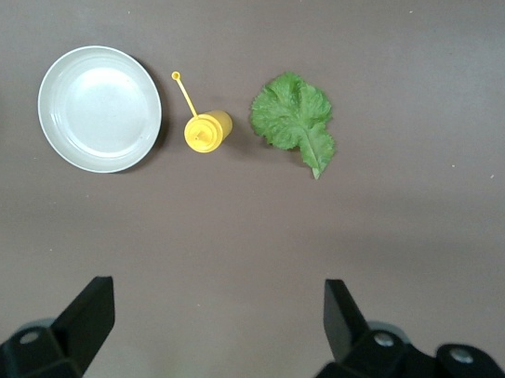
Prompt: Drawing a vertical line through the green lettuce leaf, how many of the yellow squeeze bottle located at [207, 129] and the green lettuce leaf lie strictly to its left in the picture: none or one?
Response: one

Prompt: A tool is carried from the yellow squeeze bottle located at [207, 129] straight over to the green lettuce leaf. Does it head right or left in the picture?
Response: right

